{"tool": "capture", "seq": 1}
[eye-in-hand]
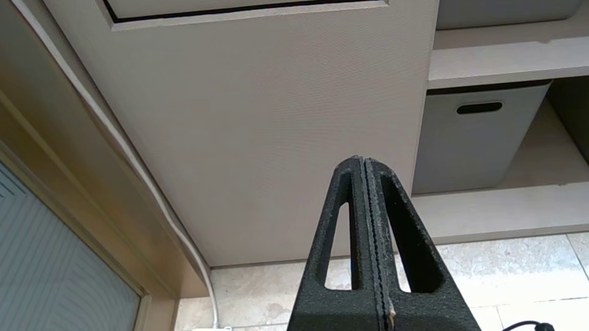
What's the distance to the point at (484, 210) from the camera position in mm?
Around 812 millimetres.
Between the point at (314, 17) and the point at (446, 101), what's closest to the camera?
The point at (314, 17) sits closer.
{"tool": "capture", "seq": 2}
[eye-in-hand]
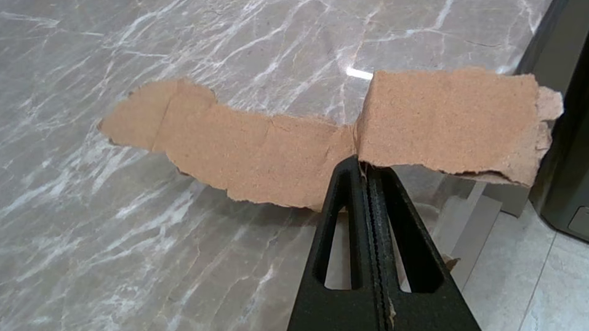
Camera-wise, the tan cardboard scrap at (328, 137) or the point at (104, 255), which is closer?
The tan cardboard scrap at (328, 137) is in front.
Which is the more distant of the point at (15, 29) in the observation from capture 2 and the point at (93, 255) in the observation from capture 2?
The point at (15, 29) in the observation from capture 2 lies farther out.
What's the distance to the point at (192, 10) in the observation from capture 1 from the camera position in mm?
About 415 millimetres.
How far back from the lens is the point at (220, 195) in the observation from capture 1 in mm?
Its depth is about 651 millimetres.
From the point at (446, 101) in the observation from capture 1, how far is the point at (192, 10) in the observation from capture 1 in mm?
roughly 428 millimetres
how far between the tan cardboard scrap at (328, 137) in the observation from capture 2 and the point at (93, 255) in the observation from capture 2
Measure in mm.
My estimate is 102 millimetres.
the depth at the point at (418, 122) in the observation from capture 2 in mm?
I'd estimate 99 millimetres.
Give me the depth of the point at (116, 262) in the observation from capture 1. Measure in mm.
I'd say 642 millimetres.
